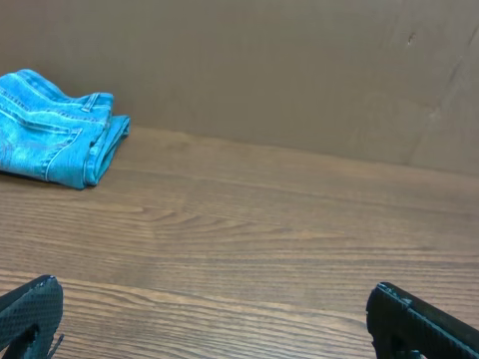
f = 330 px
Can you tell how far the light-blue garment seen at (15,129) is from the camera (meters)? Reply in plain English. It's roughly 0.437 metres from the lens.
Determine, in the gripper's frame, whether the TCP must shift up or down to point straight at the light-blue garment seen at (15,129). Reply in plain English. Move down.
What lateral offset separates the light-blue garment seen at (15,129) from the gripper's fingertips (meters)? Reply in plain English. My estimate is 0.275 metres to the left.
